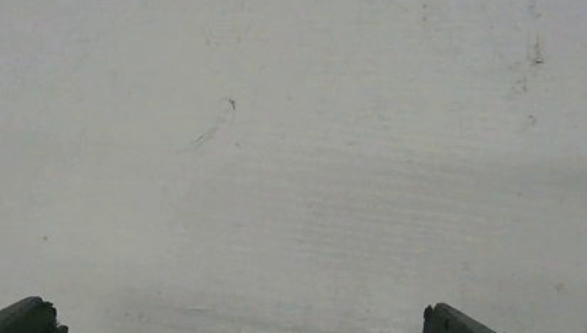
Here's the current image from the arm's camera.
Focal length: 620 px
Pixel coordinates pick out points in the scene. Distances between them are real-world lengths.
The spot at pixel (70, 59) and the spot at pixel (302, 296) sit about 12.1 centimetres from each other.
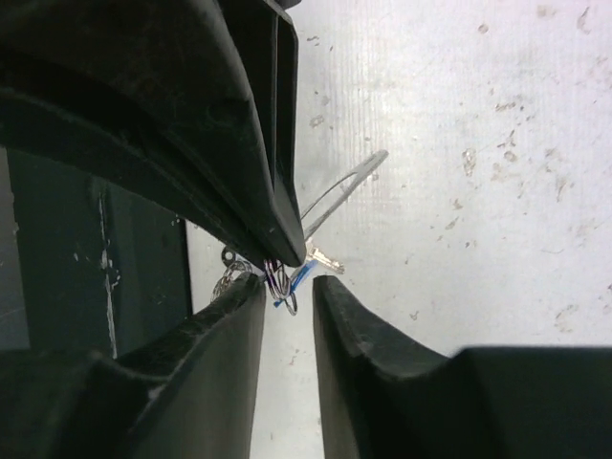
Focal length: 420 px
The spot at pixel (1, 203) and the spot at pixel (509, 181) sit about 40.5 centimetres from each other.
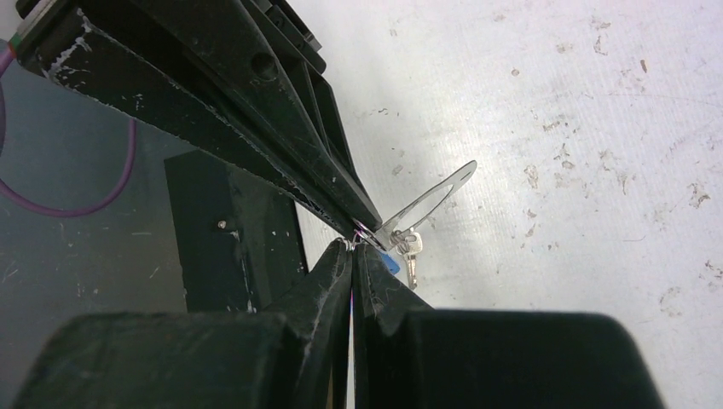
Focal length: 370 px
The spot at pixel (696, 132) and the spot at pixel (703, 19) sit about 10.3 centimetres from each other.
